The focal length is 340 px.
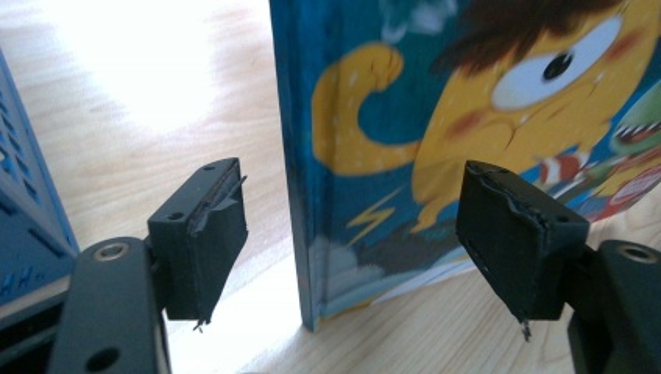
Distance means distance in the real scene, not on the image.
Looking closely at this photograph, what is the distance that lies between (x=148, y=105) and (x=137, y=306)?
0.753 feet

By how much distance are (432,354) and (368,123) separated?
0.13 meters

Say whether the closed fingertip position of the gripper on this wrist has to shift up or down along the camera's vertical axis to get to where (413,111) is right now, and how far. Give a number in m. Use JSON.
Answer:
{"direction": "up", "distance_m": 0.023}

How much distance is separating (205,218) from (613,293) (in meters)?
0.08

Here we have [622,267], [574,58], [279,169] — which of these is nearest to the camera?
[622,267]

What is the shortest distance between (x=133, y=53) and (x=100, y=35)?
4.3 cm

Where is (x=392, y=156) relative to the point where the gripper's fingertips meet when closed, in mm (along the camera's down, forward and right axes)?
(-11, -12, 8)

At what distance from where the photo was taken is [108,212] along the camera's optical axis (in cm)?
18.9

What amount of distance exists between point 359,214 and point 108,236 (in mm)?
145

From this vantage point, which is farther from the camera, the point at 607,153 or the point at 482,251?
the point at 607,153

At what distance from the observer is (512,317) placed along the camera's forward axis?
0.579 feet

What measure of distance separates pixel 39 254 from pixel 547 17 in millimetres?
204

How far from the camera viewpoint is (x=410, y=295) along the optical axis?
17.9 centimetres

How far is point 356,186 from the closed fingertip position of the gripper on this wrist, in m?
0.007

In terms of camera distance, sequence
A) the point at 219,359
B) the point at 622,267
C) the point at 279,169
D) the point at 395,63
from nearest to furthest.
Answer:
the point at 622,267, the point at 395,63, the point at 219,359, the point at 279,169

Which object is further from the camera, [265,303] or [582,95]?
[265,303]

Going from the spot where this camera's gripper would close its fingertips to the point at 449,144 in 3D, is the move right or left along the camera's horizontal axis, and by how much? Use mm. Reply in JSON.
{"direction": "right", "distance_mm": 24}

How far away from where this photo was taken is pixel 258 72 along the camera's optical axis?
284mm

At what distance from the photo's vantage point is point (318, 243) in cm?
11.8

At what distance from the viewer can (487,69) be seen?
83 mm

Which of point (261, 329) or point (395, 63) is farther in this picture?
point (261, 329)

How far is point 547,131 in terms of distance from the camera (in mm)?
113

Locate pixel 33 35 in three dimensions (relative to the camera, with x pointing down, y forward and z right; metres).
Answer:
(-0.128, 0.282, -0.249)

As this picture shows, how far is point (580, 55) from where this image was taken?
10.4 cm

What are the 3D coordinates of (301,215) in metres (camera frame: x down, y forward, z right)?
(0.009, 0.107, -0.009)

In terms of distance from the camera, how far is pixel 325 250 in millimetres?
122

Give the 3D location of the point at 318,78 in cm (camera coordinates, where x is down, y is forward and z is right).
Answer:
(-2.4, 7.6, -0.3)
